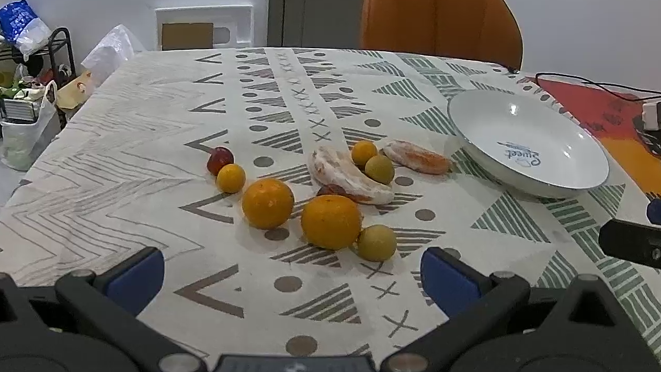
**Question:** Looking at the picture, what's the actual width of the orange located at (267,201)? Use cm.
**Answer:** 3.8

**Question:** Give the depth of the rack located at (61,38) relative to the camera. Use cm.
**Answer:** 159.2

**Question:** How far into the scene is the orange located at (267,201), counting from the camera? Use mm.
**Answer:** 275

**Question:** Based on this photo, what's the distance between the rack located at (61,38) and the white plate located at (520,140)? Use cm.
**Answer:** 192.3

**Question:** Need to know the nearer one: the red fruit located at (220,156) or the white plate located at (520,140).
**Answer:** red fruit

